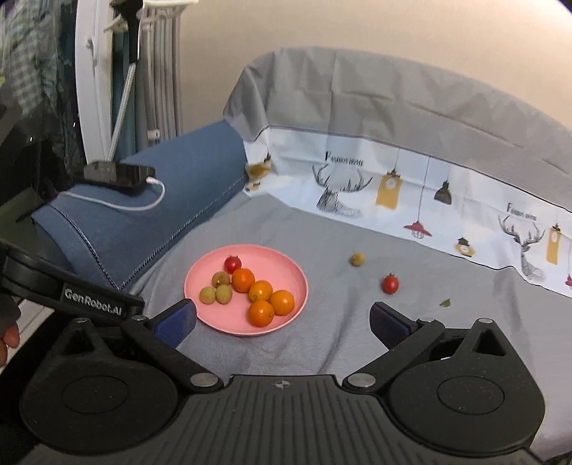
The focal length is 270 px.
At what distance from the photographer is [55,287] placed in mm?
94

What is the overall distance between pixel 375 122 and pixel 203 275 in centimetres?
59.8

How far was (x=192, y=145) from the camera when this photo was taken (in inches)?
23.28

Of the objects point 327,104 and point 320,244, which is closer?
point 320,244

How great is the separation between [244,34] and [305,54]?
1.141 feet

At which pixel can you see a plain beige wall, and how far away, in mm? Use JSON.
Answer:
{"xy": [357, 28], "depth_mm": 659}

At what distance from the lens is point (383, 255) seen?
1.812ft

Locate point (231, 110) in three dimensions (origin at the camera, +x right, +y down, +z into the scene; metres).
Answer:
(-0.169, -0.417, 0.786)

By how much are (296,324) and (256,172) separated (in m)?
0.51

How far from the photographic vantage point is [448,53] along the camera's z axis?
0.58m

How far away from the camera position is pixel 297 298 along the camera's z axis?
1.383ft

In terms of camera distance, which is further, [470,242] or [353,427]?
[470,242]

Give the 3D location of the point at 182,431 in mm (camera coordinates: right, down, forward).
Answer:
(-19, 37, 39)

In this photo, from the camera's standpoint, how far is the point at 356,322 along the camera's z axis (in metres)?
0.40

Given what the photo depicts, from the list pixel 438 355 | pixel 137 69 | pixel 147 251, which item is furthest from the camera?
pixel 137 69

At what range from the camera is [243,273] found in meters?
0.43

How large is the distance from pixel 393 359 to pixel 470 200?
0.79 m

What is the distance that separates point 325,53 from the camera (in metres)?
0.65

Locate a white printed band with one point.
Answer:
(410, 193)

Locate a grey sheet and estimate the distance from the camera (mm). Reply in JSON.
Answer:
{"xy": [357, 339], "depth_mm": 372}
